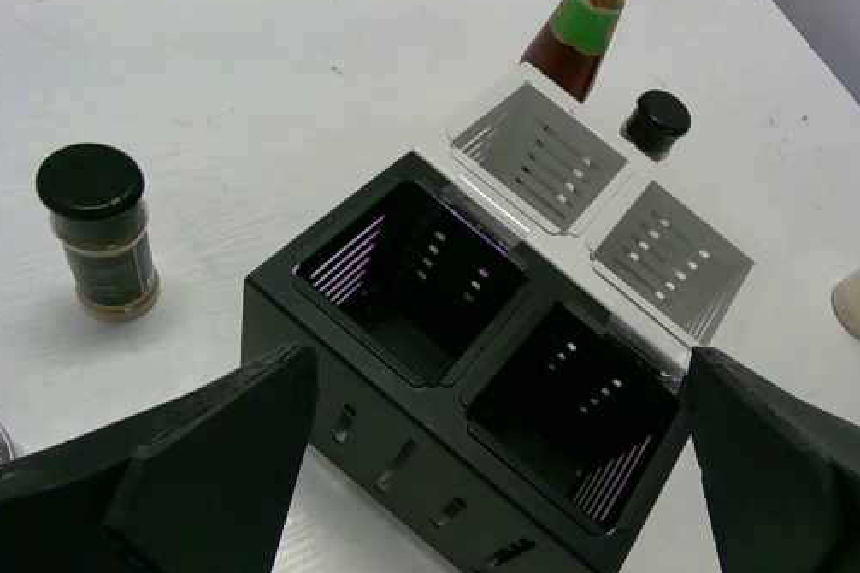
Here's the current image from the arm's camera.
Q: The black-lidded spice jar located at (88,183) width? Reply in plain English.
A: 38 millimeters
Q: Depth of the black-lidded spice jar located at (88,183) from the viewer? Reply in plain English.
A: I'd say 288 millimeters.
